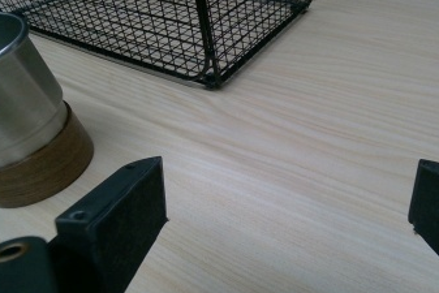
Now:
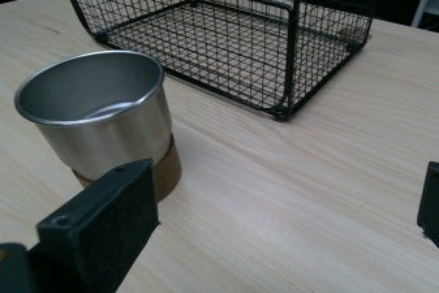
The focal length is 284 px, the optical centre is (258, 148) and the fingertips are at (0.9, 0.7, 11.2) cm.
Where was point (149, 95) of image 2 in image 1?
[4, 51]
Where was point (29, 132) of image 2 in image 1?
out of view
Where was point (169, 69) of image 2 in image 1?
[90, 45]
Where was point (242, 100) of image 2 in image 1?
[169, 71]
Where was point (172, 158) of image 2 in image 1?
[71, 137]
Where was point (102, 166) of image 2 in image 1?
out of view
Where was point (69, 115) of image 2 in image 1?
out of view
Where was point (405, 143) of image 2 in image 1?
[348, 101]
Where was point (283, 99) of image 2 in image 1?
[207, 63]
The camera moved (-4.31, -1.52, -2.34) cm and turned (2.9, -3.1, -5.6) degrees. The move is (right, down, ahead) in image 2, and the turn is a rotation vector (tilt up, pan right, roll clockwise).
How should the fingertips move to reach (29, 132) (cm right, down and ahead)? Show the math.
Match in image 1: out of view, so can't triangulate
Depth by eye ≈ 25.6 cm
Right of the camera ≈ -20.9 cm
Down from the camera ≈ -1.5 cm
From the fingertips = (right, down, depth) - fingertips = (-20.9, -1.5, 25.6) - (0.9, 0.7, 11.2) = (-21.8, -2.2, 14.4) cm
Between the fingers? no
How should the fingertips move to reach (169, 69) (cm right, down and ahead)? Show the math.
Match in image 1: (90, 45)
Lens distortion: small
With the camera's turn undone = (90, 45) rotated by (-2.9, 3.1, 5.6) degrees = (122, 49)
Disparity in x = 122 - 169 = -47 px
Pixels from centre = 122 - 258 = -136 px
Depth = (focal length * move right - pixels from centre * move ahead) / disparity = (284 * (-4.31) - (-136) * (-2.34)) / (-47) = (-1224.04 - 318.24) / (-47) = -1542.28 / (-47) = 32.8 cm
Right of the camera = (x - centre x) * depth / focal length = (169 - 258) * 32.8 / 284 = -10.3 cm
Down from the camera = (y - centre y) * depth / focal length = (69 - 148) * 32.8 / 284 = -9.1 cm
From the fingertips = (right, down, depth) - fingertips = (-10.3, -9.1, 32.8) - (0.9, 0.7, 11.2) = (-11.2, -9.8, 21.6) cm
Between the fingers? no
